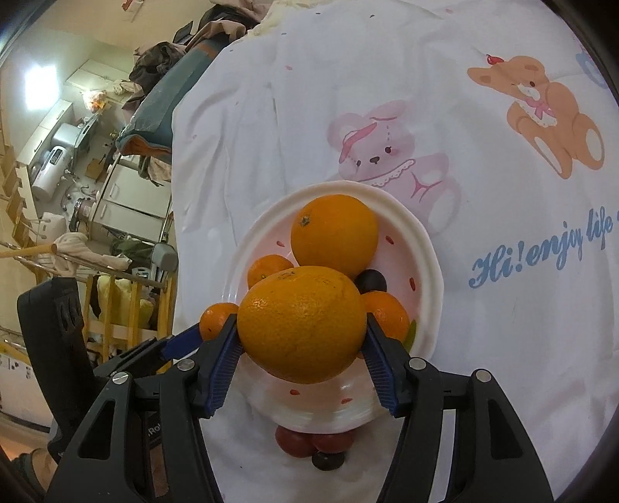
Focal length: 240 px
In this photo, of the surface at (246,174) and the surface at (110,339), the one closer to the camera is the surface at (246,174).
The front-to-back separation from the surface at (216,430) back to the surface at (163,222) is 199.2 centimetres.
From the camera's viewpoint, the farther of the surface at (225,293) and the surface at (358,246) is the surface at (225,293).
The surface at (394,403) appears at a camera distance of 6.4 centimetres.
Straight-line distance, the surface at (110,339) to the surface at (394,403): 192.5 centimetres.
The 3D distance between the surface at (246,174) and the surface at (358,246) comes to 20.5 centimetres.
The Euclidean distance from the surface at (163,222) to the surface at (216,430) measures 246.8 centimetres.
